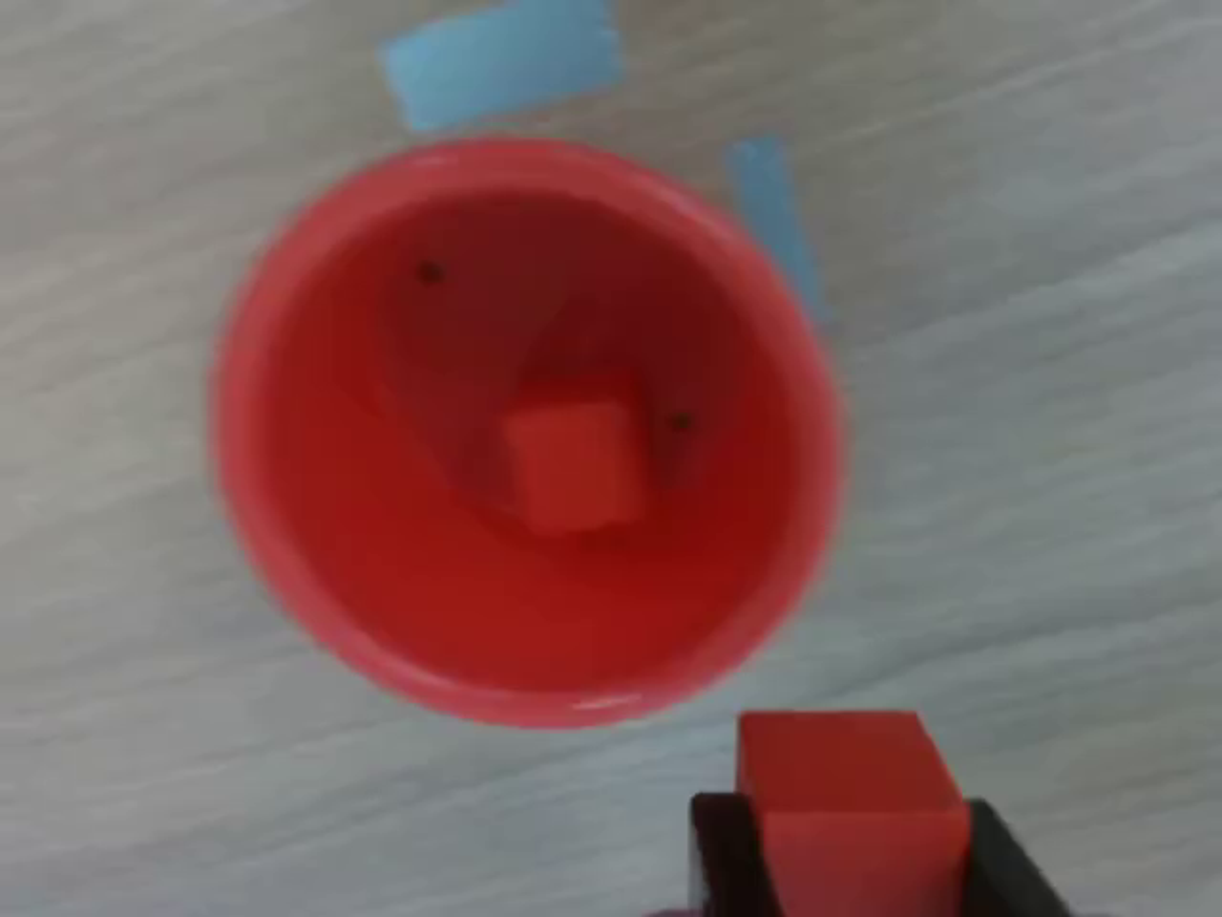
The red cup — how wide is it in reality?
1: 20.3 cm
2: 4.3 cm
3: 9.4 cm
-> 3
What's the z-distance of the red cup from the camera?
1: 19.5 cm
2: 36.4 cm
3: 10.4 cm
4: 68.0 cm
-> 1
